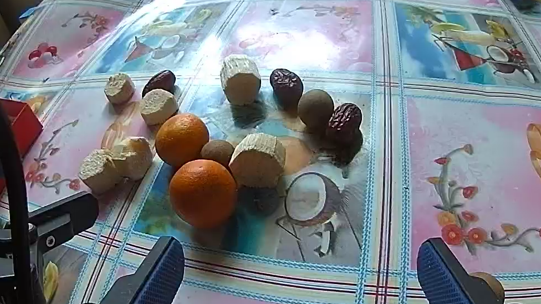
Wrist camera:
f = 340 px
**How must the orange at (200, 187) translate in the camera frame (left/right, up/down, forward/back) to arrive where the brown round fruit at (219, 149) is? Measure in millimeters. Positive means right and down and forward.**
[3, -18, 29]

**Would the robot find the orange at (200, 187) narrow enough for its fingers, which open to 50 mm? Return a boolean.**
True

